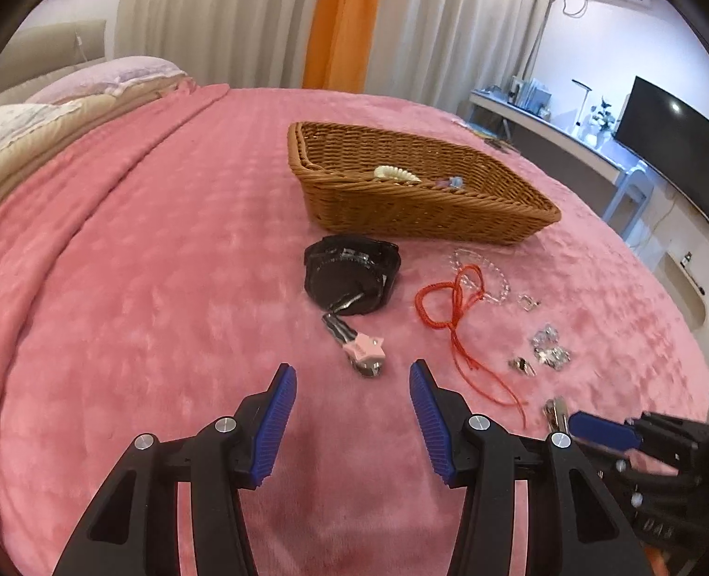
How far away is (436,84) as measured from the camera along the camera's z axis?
1672mm

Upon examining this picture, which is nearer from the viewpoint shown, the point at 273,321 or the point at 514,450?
the point at 514,450

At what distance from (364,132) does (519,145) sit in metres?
2.175

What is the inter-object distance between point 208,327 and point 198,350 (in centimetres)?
1.7

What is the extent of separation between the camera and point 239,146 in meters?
0.386

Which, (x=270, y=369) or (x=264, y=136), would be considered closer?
(x=270, y=369)

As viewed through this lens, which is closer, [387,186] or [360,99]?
[387,186]

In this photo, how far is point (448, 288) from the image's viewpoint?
8.51 inches

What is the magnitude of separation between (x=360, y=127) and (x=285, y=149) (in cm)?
13.2

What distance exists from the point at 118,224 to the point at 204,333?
18.3cm

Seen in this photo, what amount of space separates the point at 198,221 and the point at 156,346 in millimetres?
135

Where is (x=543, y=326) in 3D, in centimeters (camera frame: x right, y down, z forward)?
(16.0, 3.2, 20.4)

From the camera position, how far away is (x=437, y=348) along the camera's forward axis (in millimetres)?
172

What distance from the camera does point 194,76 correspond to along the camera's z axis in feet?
4.171

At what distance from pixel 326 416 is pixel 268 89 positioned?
1.318 meters

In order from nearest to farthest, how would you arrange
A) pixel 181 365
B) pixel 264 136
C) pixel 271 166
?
pixel 181 365 < pixel 271 166 < pixel 264 136

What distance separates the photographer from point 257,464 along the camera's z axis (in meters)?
0.064

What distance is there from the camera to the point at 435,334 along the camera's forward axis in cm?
18.1

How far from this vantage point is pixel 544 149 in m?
1.545

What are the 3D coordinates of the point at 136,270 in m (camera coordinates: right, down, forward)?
(-0.167, -0.015, 0.174)

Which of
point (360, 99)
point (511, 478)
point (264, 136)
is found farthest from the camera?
point (360, 99)

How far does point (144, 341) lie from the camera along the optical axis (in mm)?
137

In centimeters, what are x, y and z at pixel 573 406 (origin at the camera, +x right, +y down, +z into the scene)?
(15.9, 8.4, 15.0)
